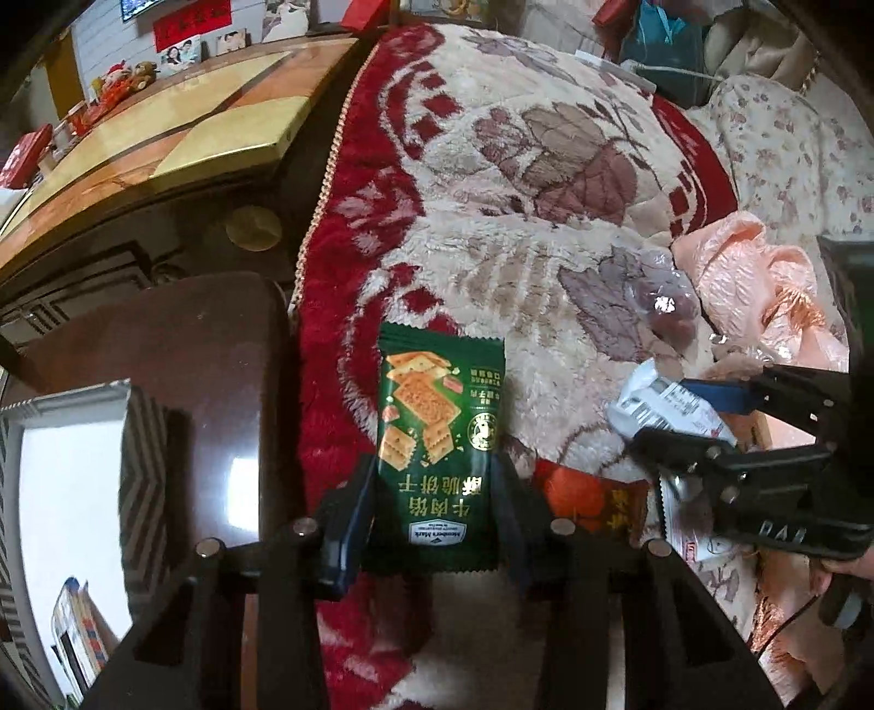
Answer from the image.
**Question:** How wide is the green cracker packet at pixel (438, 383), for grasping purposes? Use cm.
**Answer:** 4.1 centimetres

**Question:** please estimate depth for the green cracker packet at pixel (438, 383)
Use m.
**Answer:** Around 0.126 metres.

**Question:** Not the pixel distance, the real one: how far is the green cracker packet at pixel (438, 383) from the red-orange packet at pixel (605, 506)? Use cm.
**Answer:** Roughly 9.1 centimetres in a straight line.

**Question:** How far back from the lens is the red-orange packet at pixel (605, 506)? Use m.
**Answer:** That's 0.125 metres.

